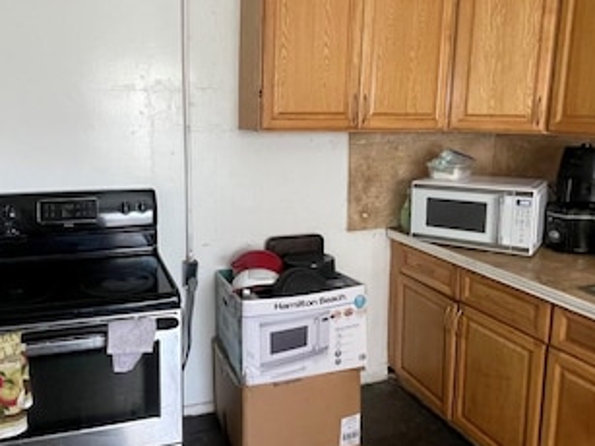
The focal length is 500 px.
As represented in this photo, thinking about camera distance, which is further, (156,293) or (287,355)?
(287,355)

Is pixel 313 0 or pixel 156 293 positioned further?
pixel 313 0

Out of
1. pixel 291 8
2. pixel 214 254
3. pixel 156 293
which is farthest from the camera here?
pixel 214 254

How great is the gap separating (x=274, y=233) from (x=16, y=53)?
142 cm

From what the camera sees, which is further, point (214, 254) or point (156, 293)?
point (214, 254)

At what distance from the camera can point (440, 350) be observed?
251 cm

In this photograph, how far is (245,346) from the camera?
79.9 inches

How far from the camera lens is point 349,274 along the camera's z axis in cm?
273

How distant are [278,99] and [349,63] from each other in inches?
14.5

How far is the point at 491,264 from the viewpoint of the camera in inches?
85.6

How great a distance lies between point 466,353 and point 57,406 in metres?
1.68

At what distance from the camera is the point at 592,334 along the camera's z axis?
1.82 meters

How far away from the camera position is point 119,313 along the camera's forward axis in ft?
5.26

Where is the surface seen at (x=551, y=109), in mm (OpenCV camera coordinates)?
(1056, -497, 2281)

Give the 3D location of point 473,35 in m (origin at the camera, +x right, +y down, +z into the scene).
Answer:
(0.77, -0.85, 2.32)

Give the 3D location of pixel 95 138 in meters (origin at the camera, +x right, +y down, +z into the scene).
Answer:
(-0.88, -0.37, 2.06)

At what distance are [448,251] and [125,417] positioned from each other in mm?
1526

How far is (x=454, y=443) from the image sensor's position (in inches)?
96.4

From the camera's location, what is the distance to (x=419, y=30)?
2274mm

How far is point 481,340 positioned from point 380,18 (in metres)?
1.43

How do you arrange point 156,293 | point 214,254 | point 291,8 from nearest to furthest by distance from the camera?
point 156,293
point 291,8
point 214,254

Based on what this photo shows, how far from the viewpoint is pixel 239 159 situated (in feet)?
7.81

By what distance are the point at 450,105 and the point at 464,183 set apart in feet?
1.20
